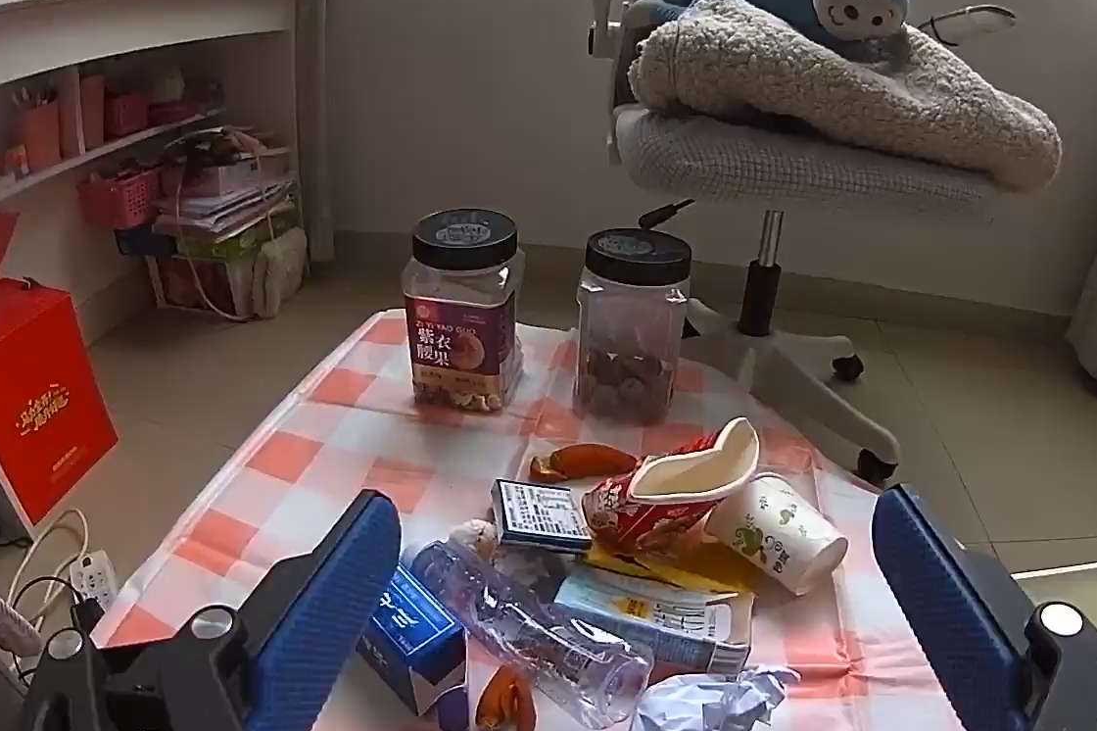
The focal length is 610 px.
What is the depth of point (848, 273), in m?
1.42
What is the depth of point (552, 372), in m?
0.62
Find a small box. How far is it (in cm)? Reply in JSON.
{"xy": [532, 514], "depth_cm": 38.1}
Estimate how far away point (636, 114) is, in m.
0.68
